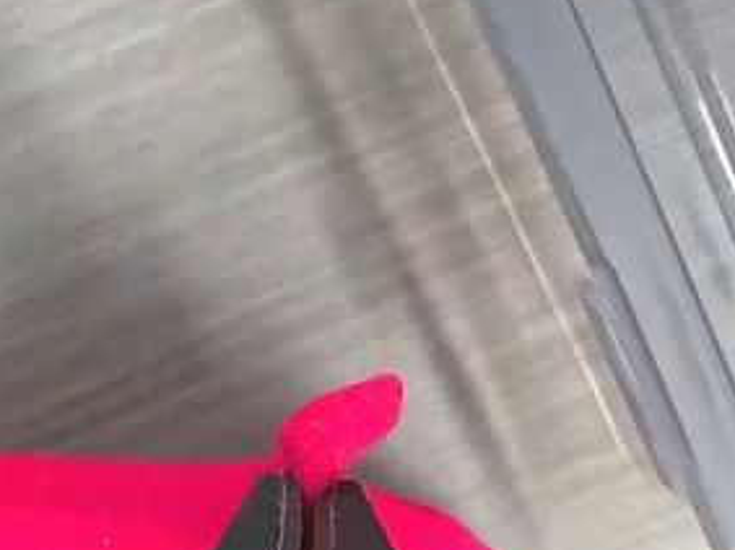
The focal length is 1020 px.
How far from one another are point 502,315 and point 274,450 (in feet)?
0.20

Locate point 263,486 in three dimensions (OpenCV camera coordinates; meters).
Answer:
(-0.014, 0.028, 0.134)

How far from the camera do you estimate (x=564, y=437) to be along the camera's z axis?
245 millimetres

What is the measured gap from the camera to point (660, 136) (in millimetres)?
242

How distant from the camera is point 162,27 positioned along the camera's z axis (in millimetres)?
228

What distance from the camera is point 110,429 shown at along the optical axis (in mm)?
232

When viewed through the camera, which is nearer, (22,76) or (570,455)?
(22,76)

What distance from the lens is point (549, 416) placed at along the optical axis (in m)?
0.24

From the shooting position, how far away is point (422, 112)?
0.775ft

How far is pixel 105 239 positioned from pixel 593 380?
0.391 feet

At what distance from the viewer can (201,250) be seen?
0.762ft

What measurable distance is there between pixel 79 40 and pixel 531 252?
112 mm

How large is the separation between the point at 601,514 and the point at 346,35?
12.9 centimetres

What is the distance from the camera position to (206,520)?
226 mm

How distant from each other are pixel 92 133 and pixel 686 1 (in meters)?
0.14

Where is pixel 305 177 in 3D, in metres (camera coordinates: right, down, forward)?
(-0.014, -0.022, 0.234)

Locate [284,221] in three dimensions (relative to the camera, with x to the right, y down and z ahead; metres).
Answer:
(-0.019, -0.012, 0.234)

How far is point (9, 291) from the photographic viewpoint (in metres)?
0.23

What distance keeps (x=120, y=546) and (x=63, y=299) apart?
0.06 meters
